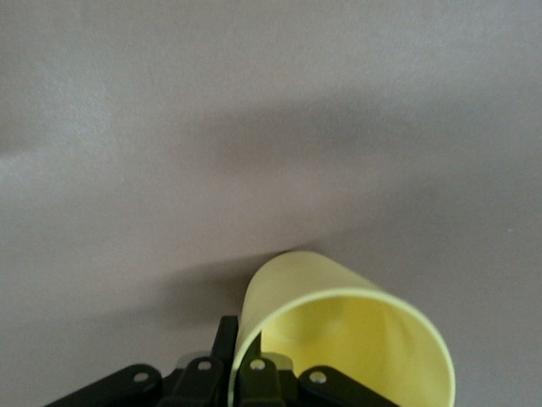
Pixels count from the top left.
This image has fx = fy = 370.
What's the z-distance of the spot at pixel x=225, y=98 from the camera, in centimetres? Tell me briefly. The range from the camera to the spot at pixel x=225, y=98 is 17.5 cm.
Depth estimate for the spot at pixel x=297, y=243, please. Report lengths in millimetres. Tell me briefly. The estimated depth of the spot at pixel x=297, y=243 from the camera is 194 mm.
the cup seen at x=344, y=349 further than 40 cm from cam No
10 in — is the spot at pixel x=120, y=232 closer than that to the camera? Yes
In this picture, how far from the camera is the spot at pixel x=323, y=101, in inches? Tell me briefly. Looking through the camera, the spot at pixel x=323, y=101 is about 7.2 in away.
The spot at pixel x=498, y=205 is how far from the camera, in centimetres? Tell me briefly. Relative to the camera, the spot at pixel x=498, y=205 sits at a depth of 20.8 cm.
